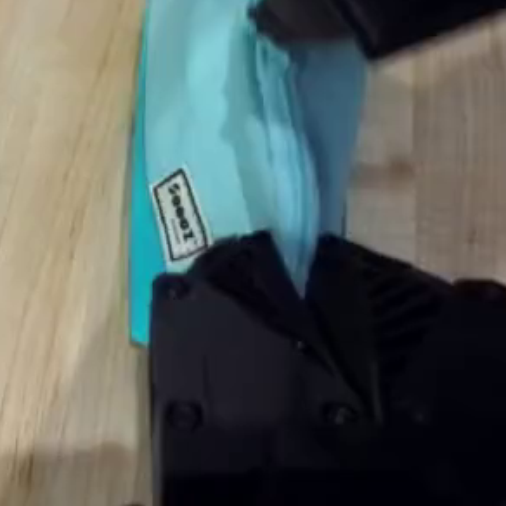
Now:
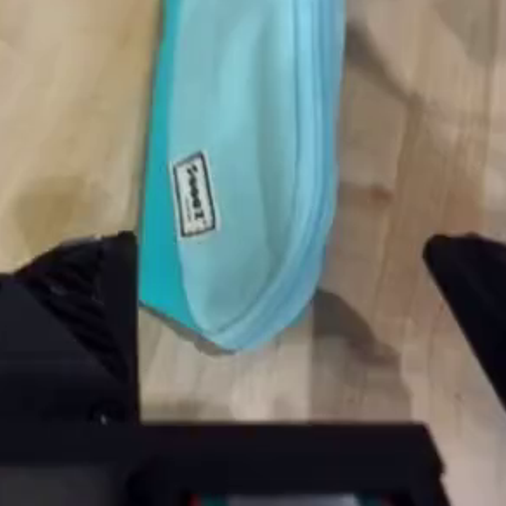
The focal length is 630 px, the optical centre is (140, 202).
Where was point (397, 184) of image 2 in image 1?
[416, 155]
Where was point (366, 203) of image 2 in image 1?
[387, 181]
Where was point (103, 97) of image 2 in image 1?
[89, 128]
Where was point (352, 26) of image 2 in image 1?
hidden
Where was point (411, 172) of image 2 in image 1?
[430, 139]
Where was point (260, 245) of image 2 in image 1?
hidden
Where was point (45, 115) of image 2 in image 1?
[33, 157]
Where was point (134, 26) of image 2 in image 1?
[109, 50]
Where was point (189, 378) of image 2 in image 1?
hidden
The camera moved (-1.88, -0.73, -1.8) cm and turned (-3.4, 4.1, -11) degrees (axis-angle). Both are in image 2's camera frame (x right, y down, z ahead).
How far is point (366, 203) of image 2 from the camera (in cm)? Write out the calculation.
Same point in image 1: (387, 181)
Lens distortion: small
Corrected for the turn = (387, 181) rotated by (3.4, -4.1, 11) degrees = (340, 187)
Shift in x = 340 - 366 = -26 px
Pixels from centre = 340 - 140 = 200 px
Depth = (focal length * move right - pixels from centre * move ahead) / shift = (630 * (-1.88) - 200 * (-1.8)) / (-26) = (-1184.4 - (-360)) / (-26) = -824.4 / (-26) = 31.7 cm
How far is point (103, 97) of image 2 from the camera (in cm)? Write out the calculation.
Same point in image 1: (89, 128)
Lens distortion: small
Corrected for the turn = (89, 128) rotated by (3.4, -4.1, 11) degrees = (62, 76)
Shift in x = 62 - 103 = -41 px
Pixels from centre = 62 - 140 = -78 px
Depth = (focal length * move right - pixels from centre * move ahead) / shift = (630 * (-1.88) - (-78) * (-1.8)) / (-41) = (-1184.4 - 140.4) / (-41) = -1324.8 / (-41) = 32.3 cm
